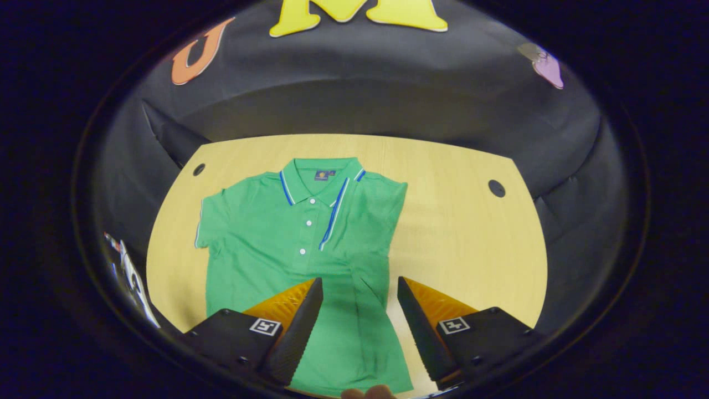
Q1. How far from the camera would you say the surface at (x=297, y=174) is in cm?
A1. 34.4 centimeters

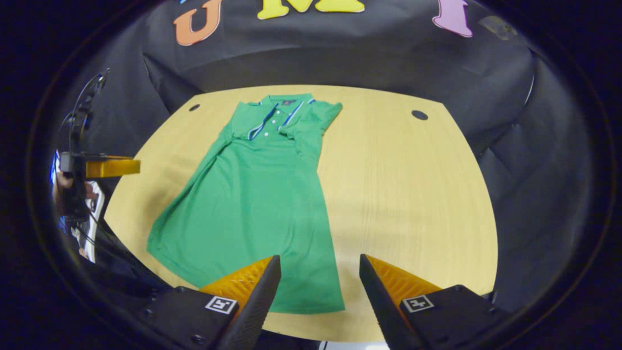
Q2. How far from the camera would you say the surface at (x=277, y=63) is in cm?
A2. 53.1 centimeters

